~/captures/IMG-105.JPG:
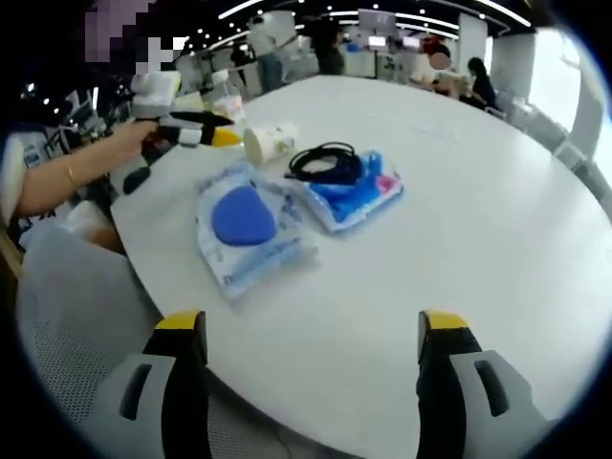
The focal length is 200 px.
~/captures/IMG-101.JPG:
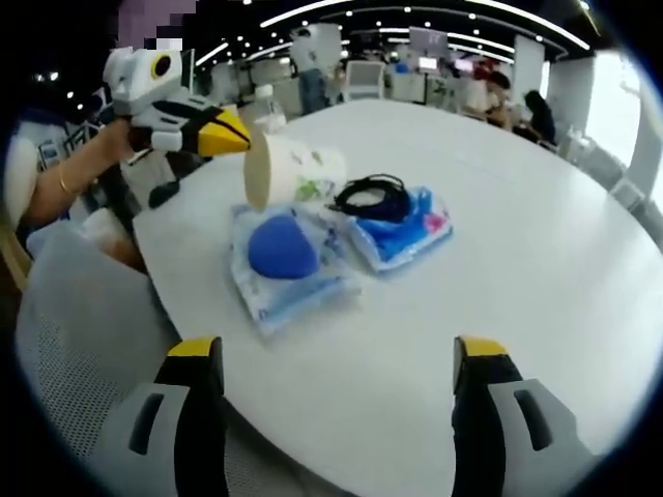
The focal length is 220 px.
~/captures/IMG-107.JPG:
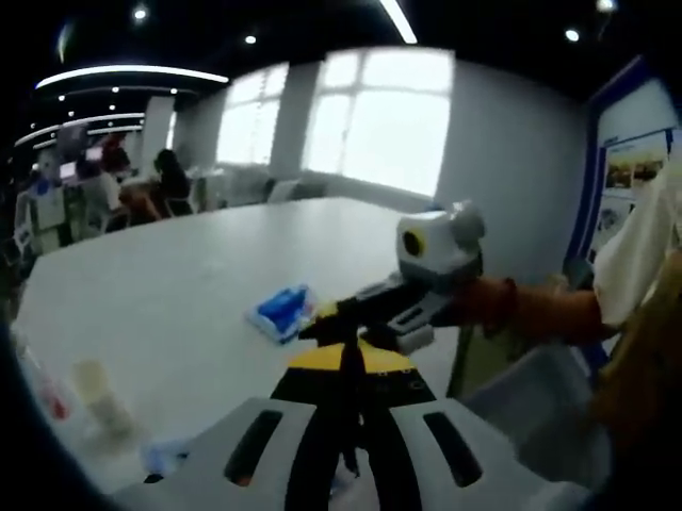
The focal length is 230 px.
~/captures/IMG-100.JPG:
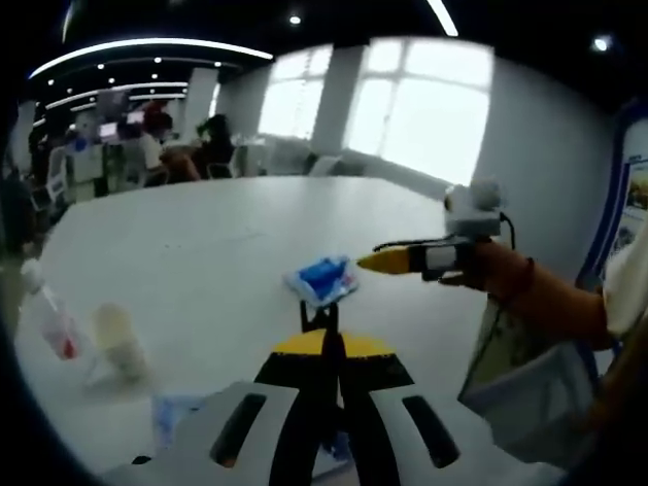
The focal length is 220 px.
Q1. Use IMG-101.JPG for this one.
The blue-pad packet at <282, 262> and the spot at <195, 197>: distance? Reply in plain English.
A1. Close to 313mm.

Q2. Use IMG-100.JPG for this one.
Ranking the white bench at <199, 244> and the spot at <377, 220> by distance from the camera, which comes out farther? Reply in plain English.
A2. That's the spot at <377, 220>.

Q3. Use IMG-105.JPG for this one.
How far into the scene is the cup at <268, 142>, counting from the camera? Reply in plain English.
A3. Somewhere near 305mm.

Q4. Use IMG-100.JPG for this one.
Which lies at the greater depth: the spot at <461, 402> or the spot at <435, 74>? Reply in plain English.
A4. I think the spot at <435, 74>.

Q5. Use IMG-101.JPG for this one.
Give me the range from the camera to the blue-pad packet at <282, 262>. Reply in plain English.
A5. Maybe 238mm.

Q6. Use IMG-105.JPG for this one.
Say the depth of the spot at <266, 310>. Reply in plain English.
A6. Roughly 180mm from the viewpoint.

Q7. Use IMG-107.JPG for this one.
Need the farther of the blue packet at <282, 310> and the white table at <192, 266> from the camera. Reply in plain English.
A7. My answer is the white table.

